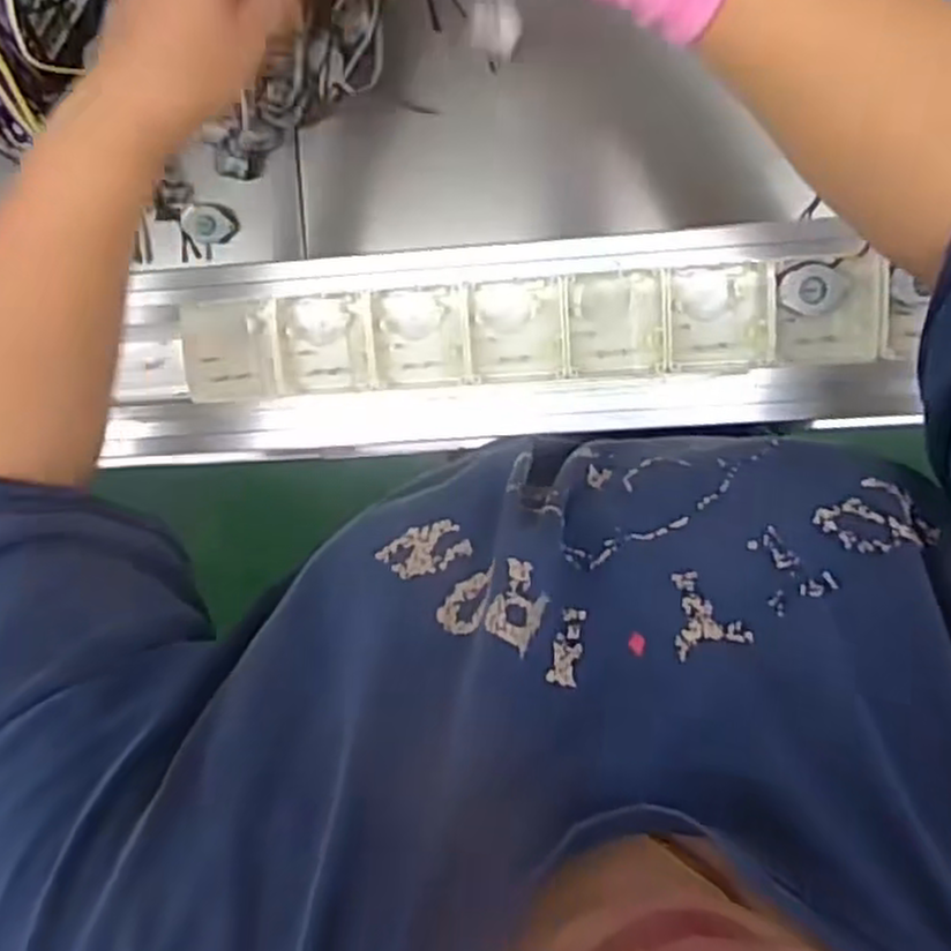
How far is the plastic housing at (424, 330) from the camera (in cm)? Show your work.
Edge pixels: (419, 287), (418, 385)
Actual size ≈ 5.2 cm
Apparent size = √((419 − 418)² + (385 − 287)²) = 98 px
Focal length ≈ 890 px
Depth = focal length × actual size ÷ apparent size = 890 × 5.2 ÷ 98 = 47.2 cm
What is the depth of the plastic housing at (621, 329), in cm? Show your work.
Edge pixels: (618, 271), (618, 376)
Actual size ≈ 5.3 cm
Apparent size = 376 − 271 = 105 px
Depth = focal length × actual size ÷ apparent size = 890 × 5.3 ÷ 105 = 44.9 cm
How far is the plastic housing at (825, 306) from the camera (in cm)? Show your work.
Edge pixels: (834, 257), (834, 364)
Actual size ≈ 5.3 cm
Apparent size = 364 − 257 = 107 px
Depth = focal length × actual size ÷ apparent size = 890 × 5.3 ÷ 107 = 44.1 cm
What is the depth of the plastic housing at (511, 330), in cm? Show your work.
Edge pixels: (516, 280), (516, 381)
Actual size ≈ 5.2 cm
Apparent size = 381 − 280 = 101 px
Depth = focal length × actual size ÷ apparent size = 890 × 5.2 ÷ 101 = 45.8 cm
